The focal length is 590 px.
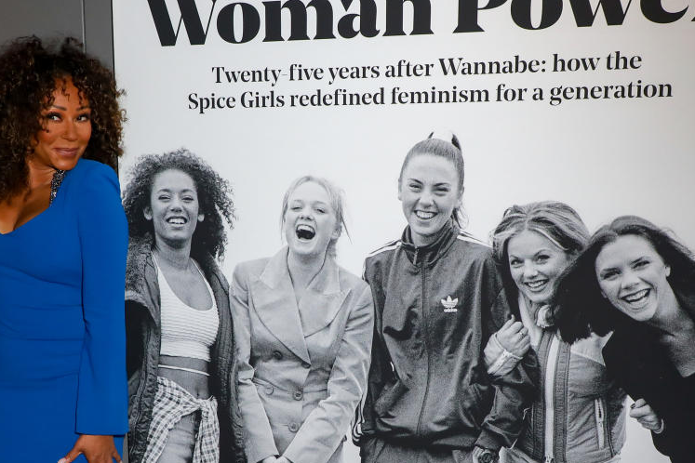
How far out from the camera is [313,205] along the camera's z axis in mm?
1714

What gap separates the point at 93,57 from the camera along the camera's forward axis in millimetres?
1685

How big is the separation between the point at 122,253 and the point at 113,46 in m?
0.66

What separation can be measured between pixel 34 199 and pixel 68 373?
0.44m

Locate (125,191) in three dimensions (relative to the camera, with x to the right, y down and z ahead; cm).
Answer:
(-66, -12, 174)

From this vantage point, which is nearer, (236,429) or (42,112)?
(42,112)

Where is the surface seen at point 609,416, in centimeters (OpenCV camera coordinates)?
(75, 53, 170)

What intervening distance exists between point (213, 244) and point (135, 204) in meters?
0.26

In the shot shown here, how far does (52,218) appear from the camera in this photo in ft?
4.56

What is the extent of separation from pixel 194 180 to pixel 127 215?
0.23 m

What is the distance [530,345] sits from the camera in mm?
1691

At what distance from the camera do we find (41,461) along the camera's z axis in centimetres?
143

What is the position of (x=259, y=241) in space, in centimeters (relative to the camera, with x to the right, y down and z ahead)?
(-26, 3, 174)

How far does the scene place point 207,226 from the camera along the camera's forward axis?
5.73 feet

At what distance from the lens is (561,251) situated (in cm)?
167

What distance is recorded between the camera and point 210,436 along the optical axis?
178 cm

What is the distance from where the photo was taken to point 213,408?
178cm

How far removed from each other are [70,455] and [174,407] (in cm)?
39

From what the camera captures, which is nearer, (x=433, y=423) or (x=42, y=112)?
(x=42, y=112)

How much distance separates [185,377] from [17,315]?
1.73ft
